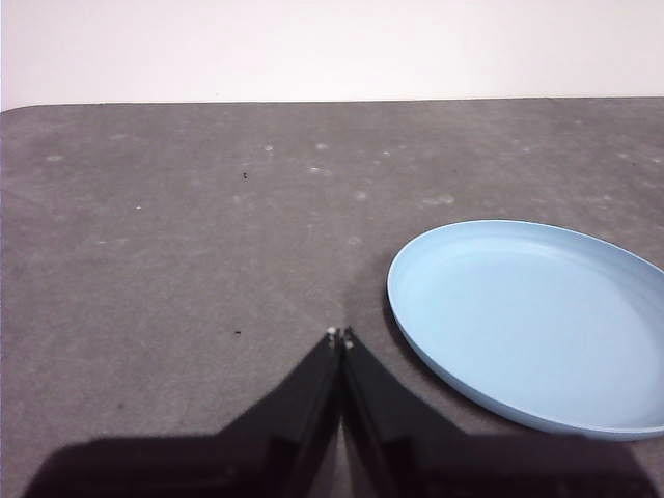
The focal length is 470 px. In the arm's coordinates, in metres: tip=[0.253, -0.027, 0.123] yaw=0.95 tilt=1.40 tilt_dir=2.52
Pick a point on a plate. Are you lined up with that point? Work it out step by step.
Plate: pixel (534, 323)
Spot straight below the gripper: below the image
Error right in the image ≈ 0.134 m
Error up in the image ≈ 0.148 m
Image right, in the arm's axes = (cos(yaw), sin(yaw)) = (cos(0.95), sin(0.95)) = (0.582, 0.813)
Image up, in the arm's axes = (-sin(yaw), cos(yaw)) = (-0.813, 0.582)
Move = error right × image right + error up × image up = 0.134 × (0.582, 0.813) + 0.148 × (-0.813, 0.582) = (-0.042, 0.195) m
Goal = tip + move = (0.253, -0.027) + (-0.042, 0.195) = (0.211, 0.168) m
Distance to move = √((-0.042)² + 0.195²) = 0.199 m
Lined up (within 0.02 m)? 0.199 ≥ 0.02, so no
